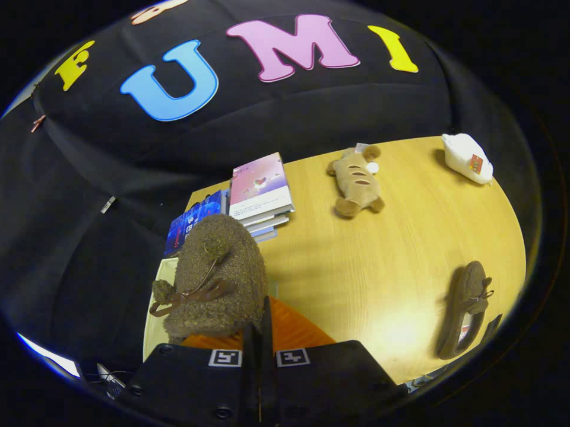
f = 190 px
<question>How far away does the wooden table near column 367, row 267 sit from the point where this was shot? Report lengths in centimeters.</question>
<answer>approx. 36.7 cm</answer>
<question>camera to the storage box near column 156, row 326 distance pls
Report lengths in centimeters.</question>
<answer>approx. 24.0 cm</answer>
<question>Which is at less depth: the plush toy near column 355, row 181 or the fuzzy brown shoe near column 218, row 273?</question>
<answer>the fuzzy brown shoe</answer>
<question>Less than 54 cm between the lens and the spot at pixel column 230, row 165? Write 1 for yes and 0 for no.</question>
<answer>0</answer>
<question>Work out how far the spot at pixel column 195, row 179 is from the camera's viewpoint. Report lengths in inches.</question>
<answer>approx. 31.6 in</answer>
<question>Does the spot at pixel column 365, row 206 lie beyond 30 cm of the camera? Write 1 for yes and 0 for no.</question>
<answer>1</answer>
